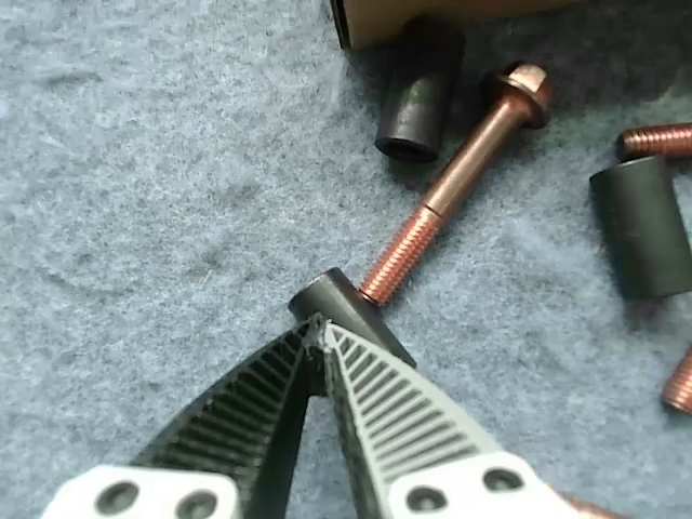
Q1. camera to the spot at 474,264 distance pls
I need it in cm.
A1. 14 centimetres

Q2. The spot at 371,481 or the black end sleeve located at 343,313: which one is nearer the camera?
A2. the spot at 371,481

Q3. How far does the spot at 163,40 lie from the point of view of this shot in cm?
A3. 15 centimetres

